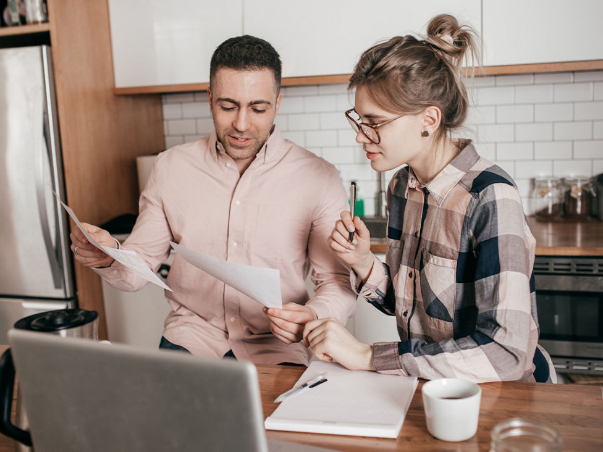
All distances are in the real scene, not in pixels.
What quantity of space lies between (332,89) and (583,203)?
1345 millimetres

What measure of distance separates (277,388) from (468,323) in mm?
457

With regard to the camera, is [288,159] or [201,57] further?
[201,57]

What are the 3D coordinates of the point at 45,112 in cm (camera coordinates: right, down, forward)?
(-115, -51, 270)

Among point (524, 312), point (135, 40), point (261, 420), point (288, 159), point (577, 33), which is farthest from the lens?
point (135, 40)

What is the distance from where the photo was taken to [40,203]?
2765mm

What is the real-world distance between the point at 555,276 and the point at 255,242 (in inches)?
49.0

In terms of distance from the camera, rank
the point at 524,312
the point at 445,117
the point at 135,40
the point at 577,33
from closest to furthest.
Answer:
the point at 524,312 → the point at 445,117 → the point at 577,33 → the point at 135,40

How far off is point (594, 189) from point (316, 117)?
142 cm

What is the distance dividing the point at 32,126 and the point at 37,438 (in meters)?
2.22

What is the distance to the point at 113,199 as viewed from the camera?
3.06 meters

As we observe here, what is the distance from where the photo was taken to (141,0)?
9.60 feet

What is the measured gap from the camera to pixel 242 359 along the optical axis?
184 centimetres

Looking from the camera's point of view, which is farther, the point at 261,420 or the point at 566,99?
the point at 566,99

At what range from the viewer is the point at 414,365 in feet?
3.85

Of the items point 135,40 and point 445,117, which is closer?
point 445,117

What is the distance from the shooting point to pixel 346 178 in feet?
10.3

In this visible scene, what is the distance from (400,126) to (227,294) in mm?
788

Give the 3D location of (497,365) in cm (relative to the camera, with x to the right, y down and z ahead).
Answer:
(38, 27, 114)

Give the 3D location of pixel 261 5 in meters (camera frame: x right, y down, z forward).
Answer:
(-0.19, -1.03, 2.78)

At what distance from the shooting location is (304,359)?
6.21 feet

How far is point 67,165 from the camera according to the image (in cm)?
275

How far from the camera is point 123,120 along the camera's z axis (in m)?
3.10
